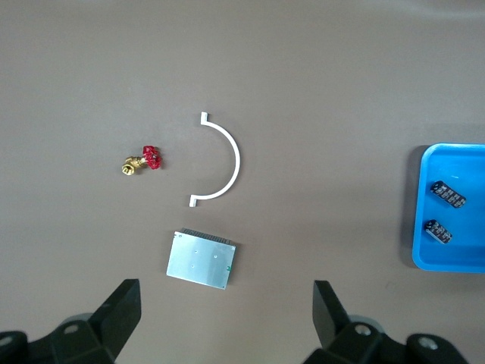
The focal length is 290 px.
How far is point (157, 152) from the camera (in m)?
0.621
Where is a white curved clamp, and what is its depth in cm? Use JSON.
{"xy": [194, 197], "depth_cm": 61.4}
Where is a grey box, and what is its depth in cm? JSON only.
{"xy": [201, 257], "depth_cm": 61.4}
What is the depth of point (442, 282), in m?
0.636
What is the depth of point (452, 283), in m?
0.635
